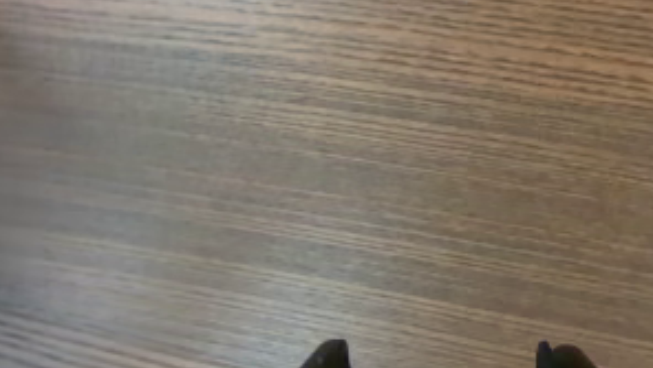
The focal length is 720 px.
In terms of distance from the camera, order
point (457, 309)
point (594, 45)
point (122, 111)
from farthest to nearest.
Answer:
1. point (122, 111)
2. point (457, 309)
3. point (594, 45)

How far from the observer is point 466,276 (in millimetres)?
249

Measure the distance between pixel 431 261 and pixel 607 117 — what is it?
0.079 meters

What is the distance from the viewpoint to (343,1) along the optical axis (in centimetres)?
23.3

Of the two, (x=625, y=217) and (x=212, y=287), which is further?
(x=212, y=287)

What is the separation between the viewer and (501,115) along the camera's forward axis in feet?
0.743

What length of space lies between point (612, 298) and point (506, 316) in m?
0.037

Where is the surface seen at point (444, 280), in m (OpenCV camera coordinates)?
(0.042, 0.034, 0.253)

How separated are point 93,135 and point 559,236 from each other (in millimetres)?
174

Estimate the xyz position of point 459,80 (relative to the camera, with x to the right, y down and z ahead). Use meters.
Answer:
(0.043, -0.033, 0.228)

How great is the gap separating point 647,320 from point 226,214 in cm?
15.4

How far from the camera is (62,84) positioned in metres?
0.282

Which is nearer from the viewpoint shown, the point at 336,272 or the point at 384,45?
the point at 384,45

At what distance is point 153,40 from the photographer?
10.33 inches

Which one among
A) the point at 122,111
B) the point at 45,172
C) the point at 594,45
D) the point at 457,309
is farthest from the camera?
the point at 45,172

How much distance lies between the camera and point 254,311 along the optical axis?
285 mm

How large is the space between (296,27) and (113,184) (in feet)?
0.319

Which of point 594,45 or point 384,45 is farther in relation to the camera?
point 384,45

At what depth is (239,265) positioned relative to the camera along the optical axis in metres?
0.280

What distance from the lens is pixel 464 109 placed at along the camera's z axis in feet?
0.755

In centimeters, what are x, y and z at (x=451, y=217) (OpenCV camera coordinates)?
(4.3, 1.1, 24.4)

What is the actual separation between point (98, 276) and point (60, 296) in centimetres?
2.1

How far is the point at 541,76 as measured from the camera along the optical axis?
21.8cm
